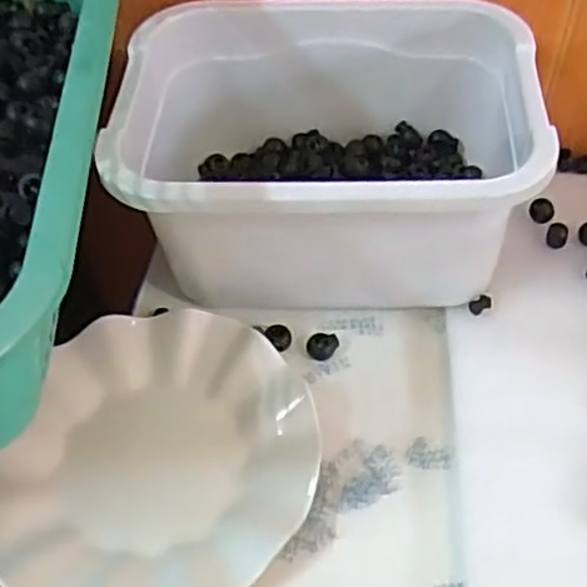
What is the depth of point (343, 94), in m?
0.428
